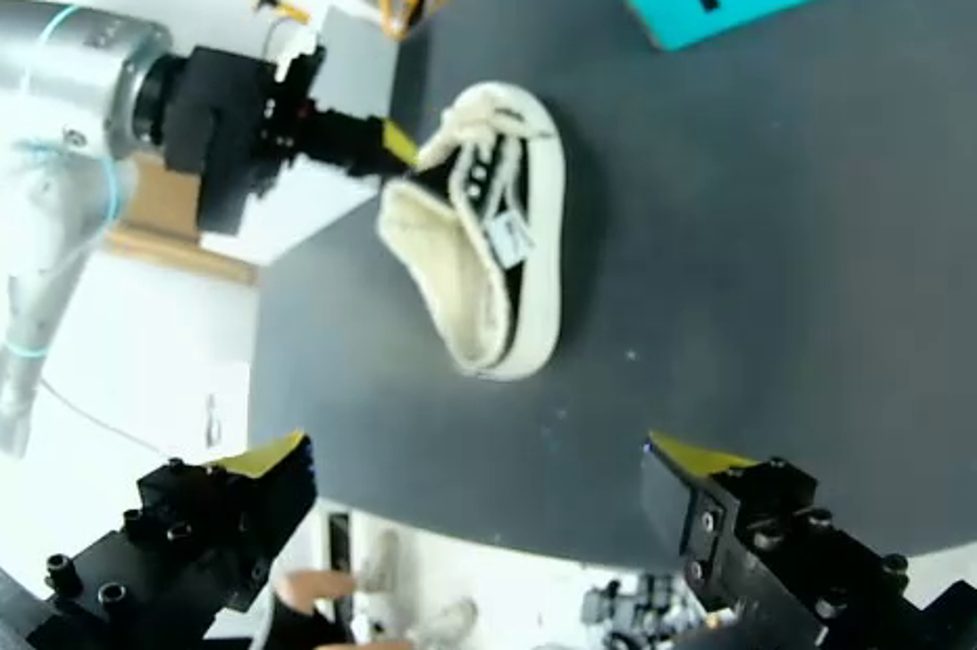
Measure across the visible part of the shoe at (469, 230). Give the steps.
Actual span ≈ 13.6 cm
Edges: (378, 226), (558, 234)
Span in pixels = √((558 − 378)² + (234 − 226)²) = 180 px
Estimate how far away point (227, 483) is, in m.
0.07
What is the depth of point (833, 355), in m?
0.19
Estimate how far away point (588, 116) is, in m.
0.35
